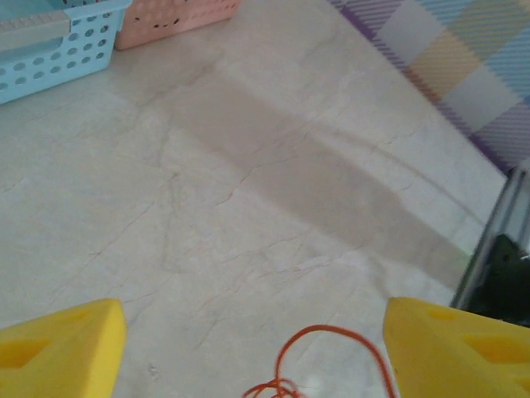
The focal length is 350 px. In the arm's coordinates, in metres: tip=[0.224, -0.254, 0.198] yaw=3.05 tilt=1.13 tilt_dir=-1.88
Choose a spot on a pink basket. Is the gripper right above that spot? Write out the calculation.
Pink basket: at (180, 0)
Where the gripper would land: (141, 387)
Error right in the image ~ -0.033 m, after correcting for the viewing angle (in raw pixels, the point is right of the landing spot)
Error up in the image ~ 0.337 m
Image right, in the arm's axes = (cos(yaw), sin(yaw)) = (cos(3.05), sin(3.05)) = (-0.996, 0.091)
Image up, in the arm's axes = (-sin(yaw), cos(yaw)) = (-0.091, -0.996)
Move = error right * image right + error up * image up = -0.033 * (-0.996, 0.091) + 0.337 * (-0.091, -0.996) = (0.002, -0.339) m
Target = tip + move = (0.224, -0.254) + (0.002, -0.339) = (0.226, -0.593) m
Length of the move = sqrt(0.002**2 + (-0.339)**2) = 0.339 m
Lined up (within 0.02 m)? 0.339 >= 0.02, so no
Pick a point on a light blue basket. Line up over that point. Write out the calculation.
Light blue basket: at (45, 24)
Where the gripper would land: (141, 387)
Error right in the image ~ -0.116 m
Error up in the image ~ 0.201 m
Image right, in the arm's axes = (cos(yaw), sin(yaw)) = (cos(3.05), sin(3.05)) = (-0.996, 0.091)
Image up, in the arm's axes = (-sin(yaw), cos(yaw)) = (-0.091, -0.996)
Move = error right * image right + error up * image up = -0.116 * (-0.996, 0.091) + 0.201 * (-0.091, -0.996) = (0.097, -0.211) m
Target = tip + move = (0.224, -0.254) + (0.097, -0.211) = (0.321, -0.465) m
Length of the move = sqrt(0.097**2 + (-0.211)**2) = 0.232 m
Already lined up (within 0.02 m)? 0.232 >= 0.02, so no
